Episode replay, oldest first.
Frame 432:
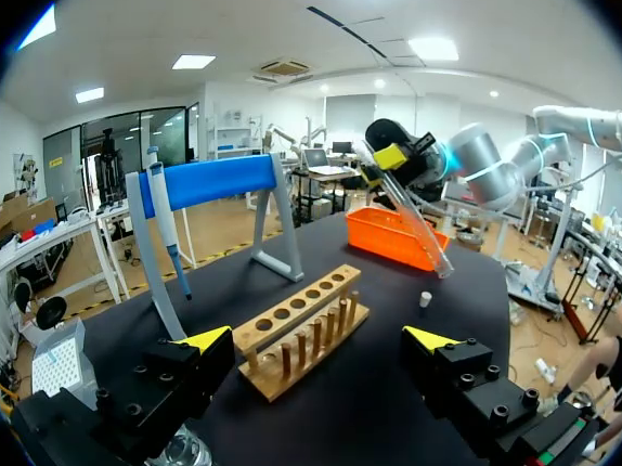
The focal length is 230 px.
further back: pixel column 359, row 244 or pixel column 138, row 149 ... pixel column 138, row 149
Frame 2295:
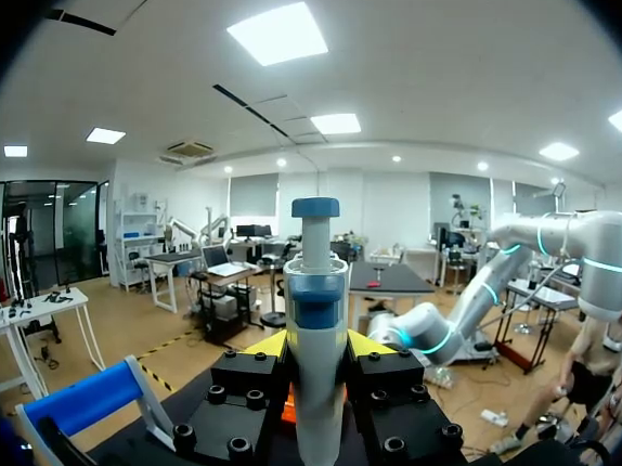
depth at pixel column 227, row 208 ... 6.22m
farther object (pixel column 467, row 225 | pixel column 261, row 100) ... pixel column 261, row 100
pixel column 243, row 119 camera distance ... 2.77m
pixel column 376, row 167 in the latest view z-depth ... 4.90m
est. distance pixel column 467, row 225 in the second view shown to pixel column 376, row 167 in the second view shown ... 3.31m
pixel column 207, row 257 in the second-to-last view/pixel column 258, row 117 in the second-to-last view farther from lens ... pixel column 258, row 117 in the second-to-last view
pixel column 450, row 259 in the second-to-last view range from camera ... 0.60m
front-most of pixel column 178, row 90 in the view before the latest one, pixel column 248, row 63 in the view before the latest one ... pixel column 248, row 63 in the view before the latest one
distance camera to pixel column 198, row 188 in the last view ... 5.43m
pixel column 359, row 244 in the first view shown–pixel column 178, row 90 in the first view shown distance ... 5.56m
